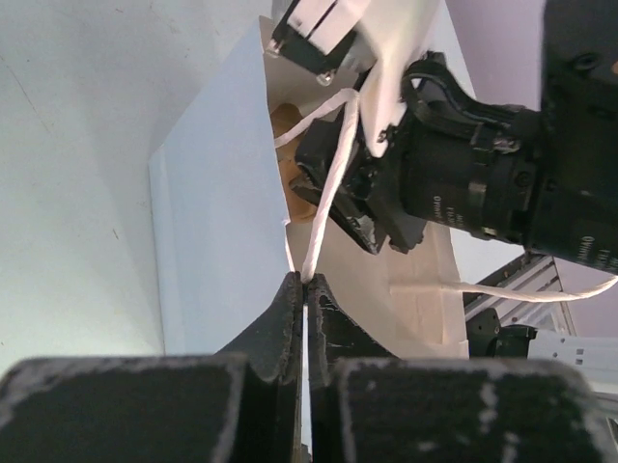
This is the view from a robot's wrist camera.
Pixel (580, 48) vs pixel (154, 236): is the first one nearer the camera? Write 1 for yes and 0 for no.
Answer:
1
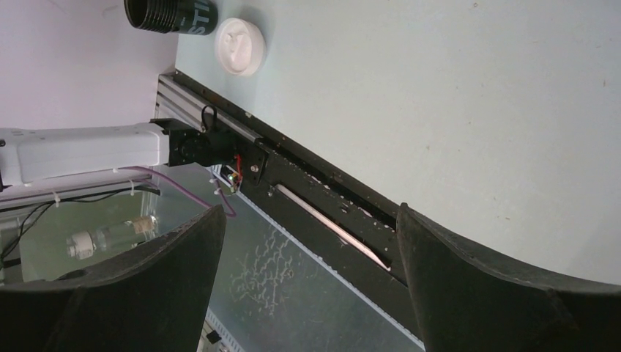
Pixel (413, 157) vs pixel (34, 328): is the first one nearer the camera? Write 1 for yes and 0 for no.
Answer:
0
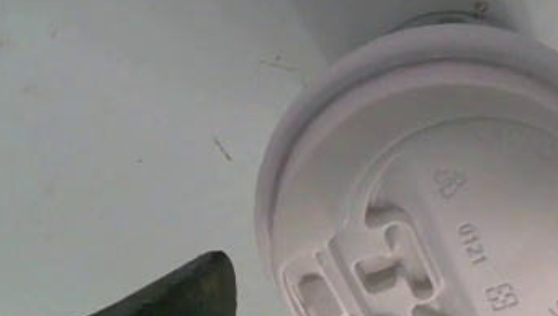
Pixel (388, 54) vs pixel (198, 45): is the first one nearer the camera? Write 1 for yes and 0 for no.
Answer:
1
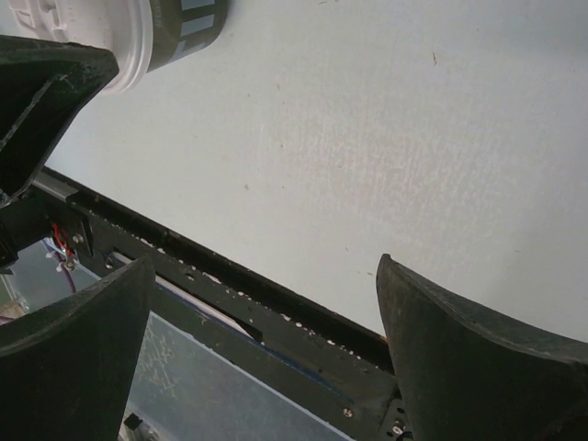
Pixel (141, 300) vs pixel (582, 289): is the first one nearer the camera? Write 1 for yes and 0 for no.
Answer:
1
